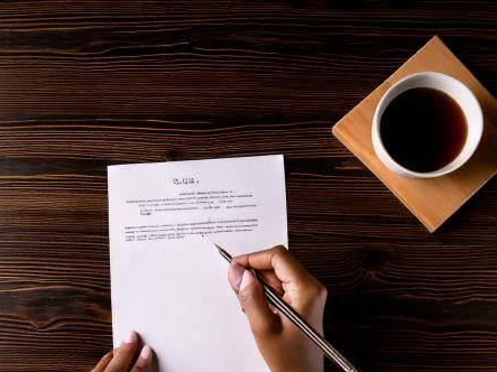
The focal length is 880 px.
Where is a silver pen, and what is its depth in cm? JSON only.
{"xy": [300, 323], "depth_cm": 74.2}
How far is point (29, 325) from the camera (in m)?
0.81
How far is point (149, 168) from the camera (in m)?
0.81
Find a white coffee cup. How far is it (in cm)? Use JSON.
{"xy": [449, 90], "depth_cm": 76.0}
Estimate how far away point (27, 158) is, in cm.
80.8
